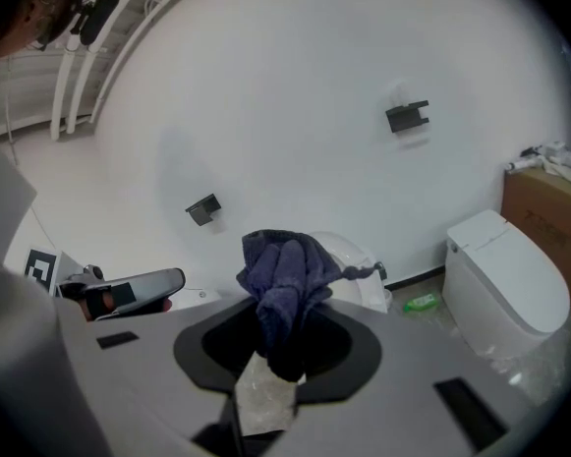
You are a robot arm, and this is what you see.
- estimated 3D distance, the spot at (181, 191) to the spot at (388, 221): 126.3 centimetres
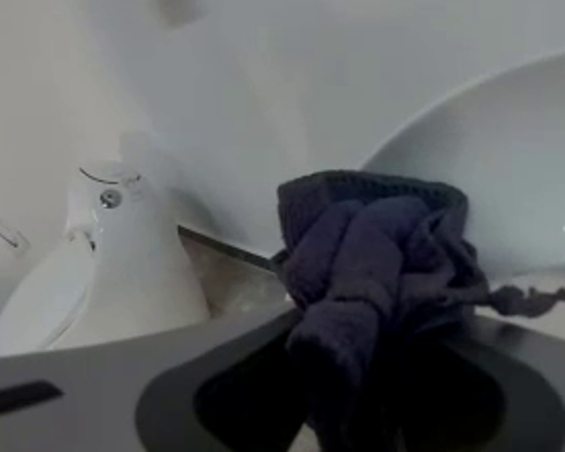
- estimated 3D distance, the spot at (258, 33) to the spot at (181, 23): 21.0 centimetres
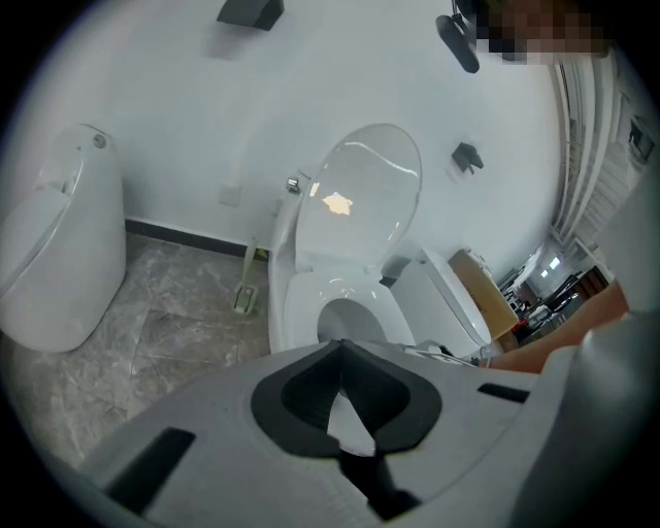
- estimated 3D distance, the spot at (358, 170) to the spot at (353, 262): 28.2 centimetres
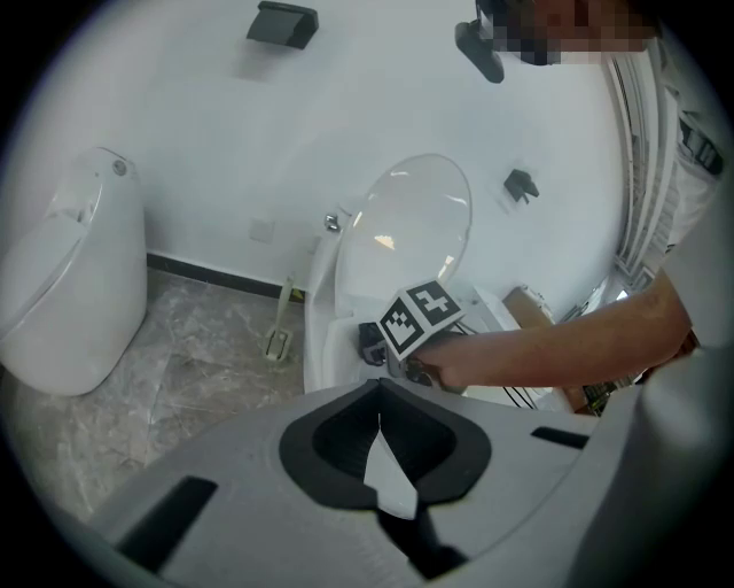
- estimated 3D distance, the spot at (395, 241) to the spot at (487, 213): 69.4 centimetres
